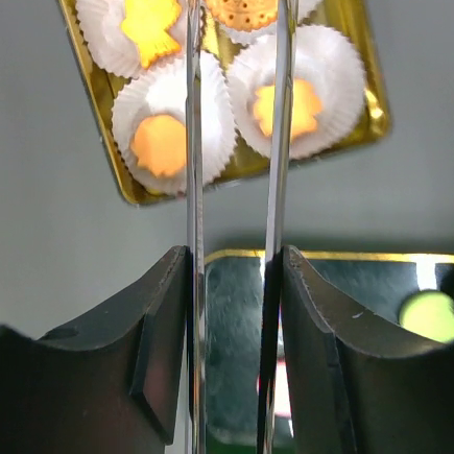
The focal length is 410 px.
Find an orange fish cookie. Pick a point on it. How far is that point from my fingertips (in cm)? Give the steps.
Where the fingertips would meet: at (233, 256), depth ≈ 14.9 cm
Orange fish cookie: at (152, 7), depth ≈ 25.9 cm
Ahead = object depth − fingertip depth = 25.9 − 14.9 = 11.0 cm
Right of the fingertips ≈ -5.1 cm
Down from the fingertips ≈ -14.5 cm
Distance = √(ahead² + right² + down²) = √(11.0² + (-5.1)² + (-14.5)²) = 18.9 cm
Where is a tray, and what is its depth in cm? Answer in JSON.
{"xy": [342, 10], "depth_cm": 25.0}
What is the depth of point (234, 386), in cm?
32.9
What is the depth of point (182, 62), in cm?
26.6
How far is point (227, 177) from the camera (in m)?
0.276
